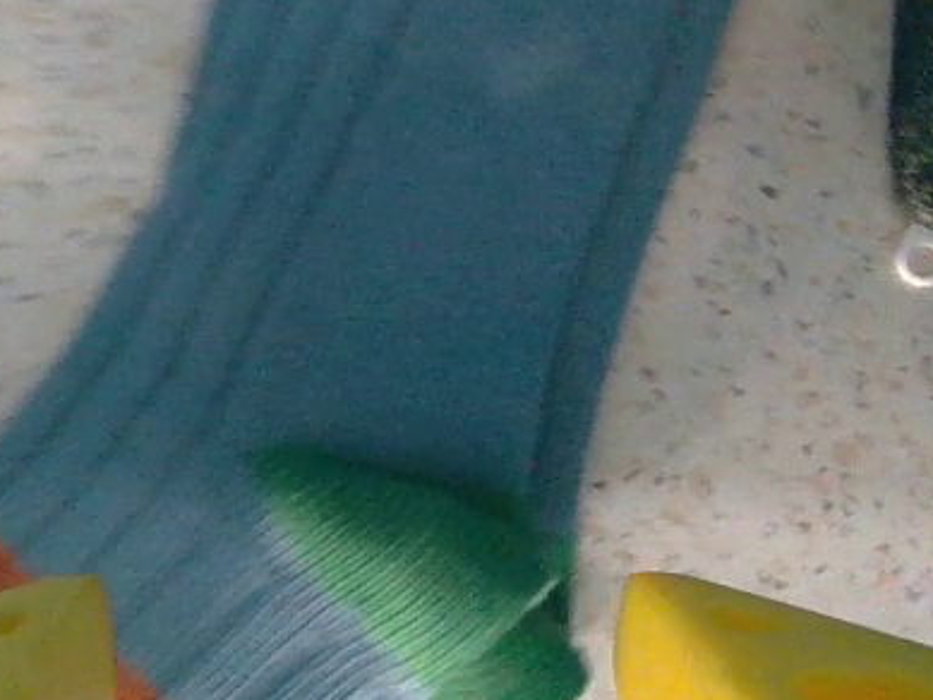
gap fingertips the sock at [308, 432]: 6.4 centimetres
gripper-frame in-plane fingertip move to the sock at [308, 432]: left 0.9 centimetres / down 2.0 centimetres
